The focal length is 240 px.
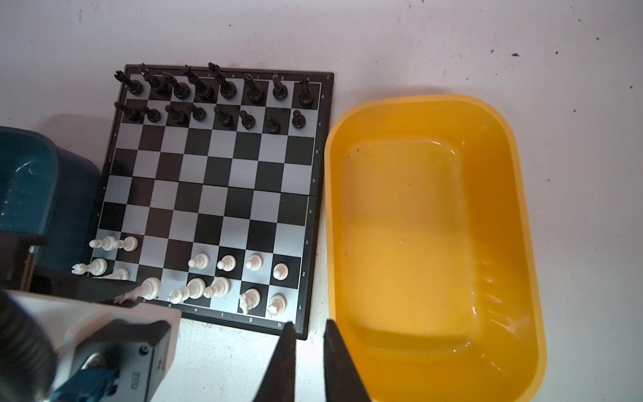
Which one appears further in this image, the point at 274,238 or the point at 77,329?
the point at 274,238

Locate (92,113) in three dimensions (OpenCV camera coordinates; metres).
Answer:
(-0.324, -0.115, 0.311)

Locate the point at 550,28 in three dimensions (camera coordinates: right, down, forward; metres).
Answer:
(0.268, -0.189, 0.295)

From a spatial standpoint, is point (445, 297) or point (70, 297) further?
point (445, 297)

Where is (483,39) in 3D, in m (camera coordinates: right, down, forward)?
(0.195, -0.182, 0.297)

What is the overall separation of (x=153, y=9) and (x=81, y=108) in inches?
6.68

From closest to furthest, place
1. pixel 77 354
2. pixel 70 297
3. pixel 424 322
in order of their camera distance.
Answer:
1. pixel 77 354
2. pixel 70 297
3. pixel 424 322

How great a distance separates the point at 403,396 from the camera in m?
0.199

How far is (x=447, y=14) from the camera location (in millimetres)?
304

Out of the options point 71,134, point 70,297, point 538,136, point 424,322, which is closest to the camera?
point 70,297

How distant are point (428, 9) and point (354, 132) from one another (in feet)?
0.644

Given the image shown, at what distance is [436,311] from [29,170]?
1.796 feet

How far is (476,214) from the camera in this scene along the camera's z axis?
0.840ft

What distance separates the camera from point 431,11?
0.306 metres

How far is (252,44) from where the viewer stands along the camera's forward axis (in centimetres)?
31.2

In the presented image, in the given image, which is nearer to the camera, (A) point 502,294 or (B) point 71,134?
(A) point 502,294

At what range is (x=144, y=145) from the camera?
283 mm

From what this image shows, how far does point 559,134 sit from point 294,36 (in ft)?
1.079

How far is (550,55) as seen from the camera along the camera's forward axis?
291 mm

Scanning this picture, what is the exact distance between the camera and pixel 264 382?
0.208 ft

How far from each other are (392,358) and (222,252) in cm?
20.8

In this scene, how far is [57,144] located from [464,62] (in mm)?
550

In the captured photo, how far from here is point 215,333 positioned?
265 millimetres
